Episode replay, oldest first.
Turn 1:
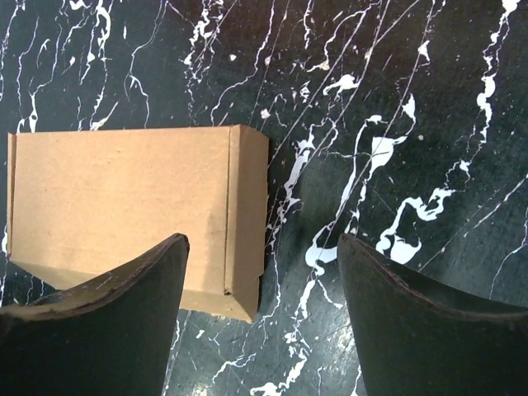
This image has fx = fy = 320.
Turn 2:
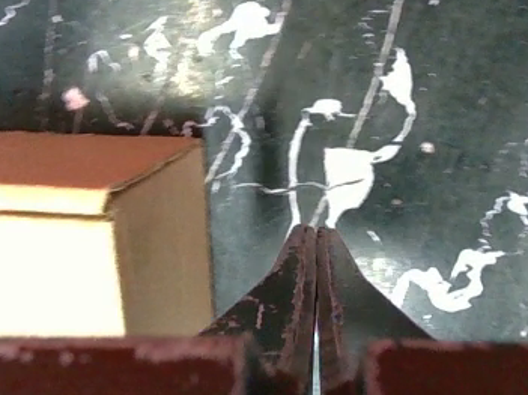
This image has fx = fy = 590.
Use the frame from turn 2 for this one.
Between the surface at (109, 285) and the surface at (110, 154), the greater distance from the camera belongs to the surface at (110, 154).
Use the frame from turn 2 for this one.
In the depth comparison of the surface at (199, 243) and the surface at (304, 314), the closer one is the surface at (304, 314).
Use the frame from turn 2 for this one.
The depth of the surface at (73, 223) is 12 centimeters.
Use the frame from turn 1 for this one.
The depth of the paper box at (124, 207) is 20 centimeters.
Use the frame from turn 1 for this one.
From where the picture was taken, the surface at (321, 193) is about 21 centimeters away.
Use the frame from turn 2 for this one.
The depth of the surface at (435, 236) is 16 centimeters.
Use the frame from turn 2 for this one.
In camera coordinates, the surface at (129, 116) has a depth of 17 centimeters.
